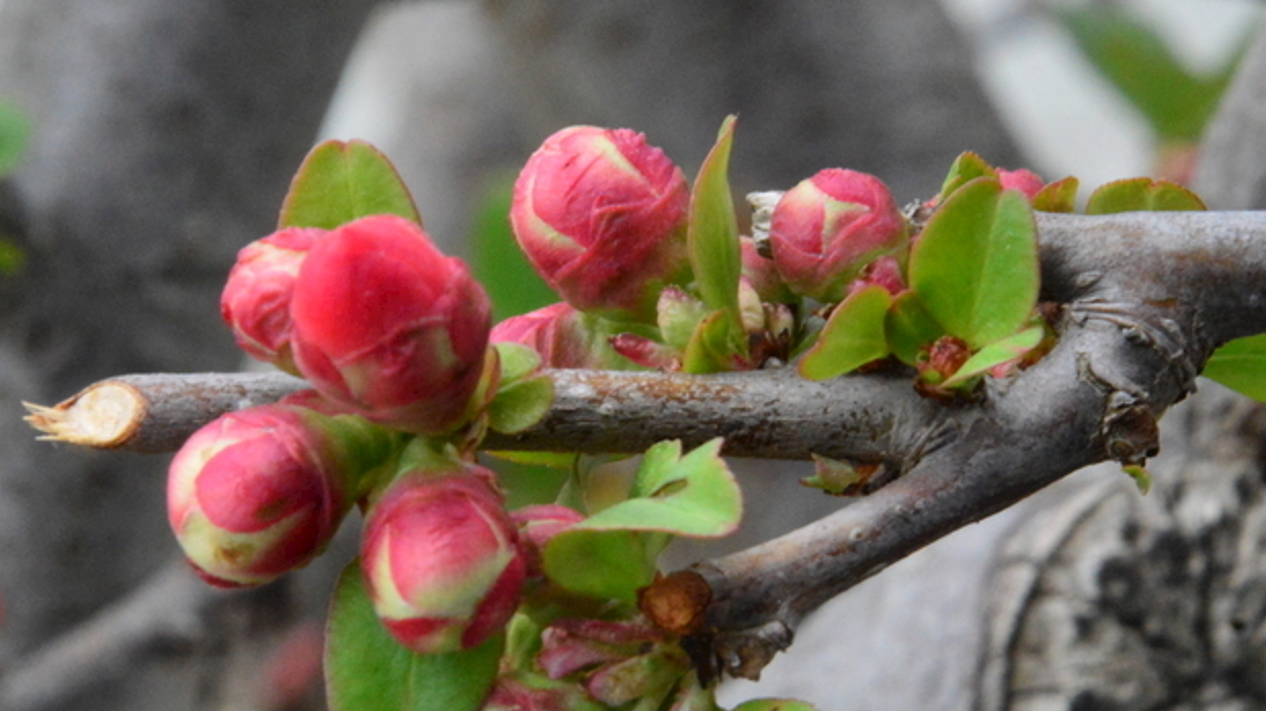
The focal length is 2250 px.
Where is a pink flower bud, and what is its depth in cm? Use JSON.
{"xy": [390, 326], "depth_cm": 10.4}
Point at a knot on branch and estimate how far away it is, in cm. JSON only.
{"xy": [1162, 671], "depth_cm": 16.1}
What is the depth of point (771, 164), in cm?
27.6
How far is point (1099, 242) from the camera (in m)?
0.12
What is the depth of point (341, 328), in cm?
10.4
